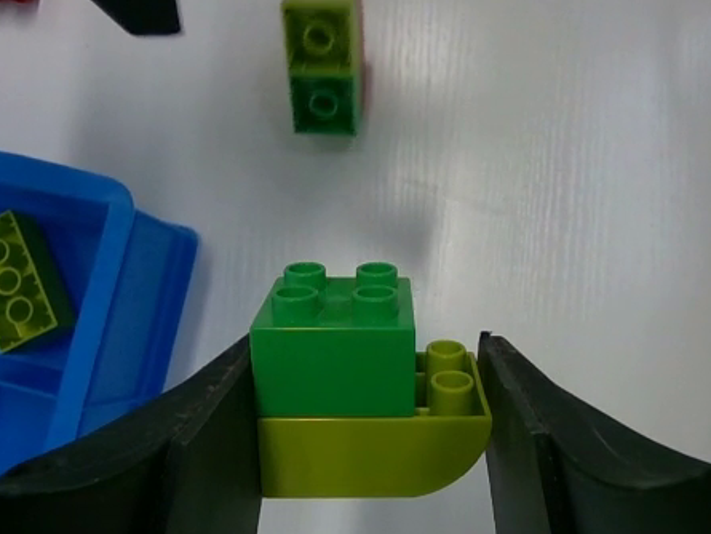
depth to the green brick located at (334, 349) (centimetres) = 11.9
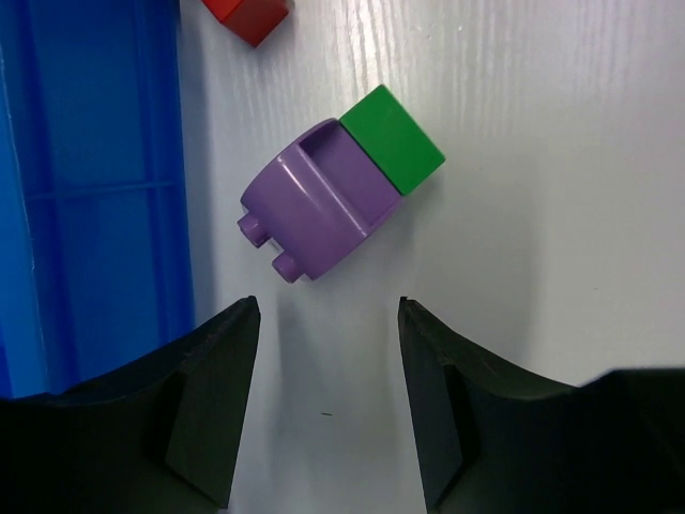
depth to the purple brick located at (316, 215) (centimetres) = 12.9
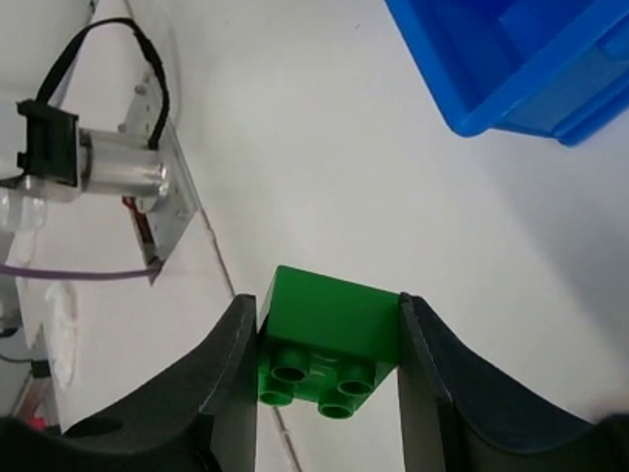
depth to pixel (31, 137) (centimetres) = 54.6
